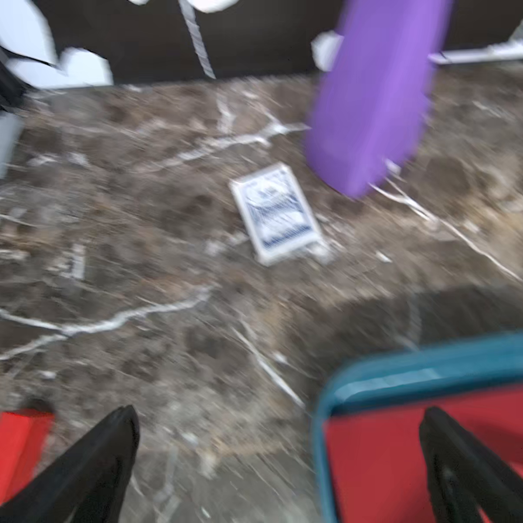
To move the view from the small red block at [11, 453] over to the white printed card pack at [273, 212], should the frame pan left or right?
Answer:
Right
In standard pixel coordinates, does the white printed card pack at [273, 212] have a larger x-coordinate than the small red block at [11, 453]?
Answer:
Yes
In standard image coordinates, where y grows downward, which of the white printed card pack at [273, 212] or the small red block at [11, 453] has the smaller y value?
Answer:
The white printed card pack
If pixels are streamed from the bottom row upward, does the white printed card pack at [273, 212] arrive before the small red block at [11, 453]?
Answer:
No
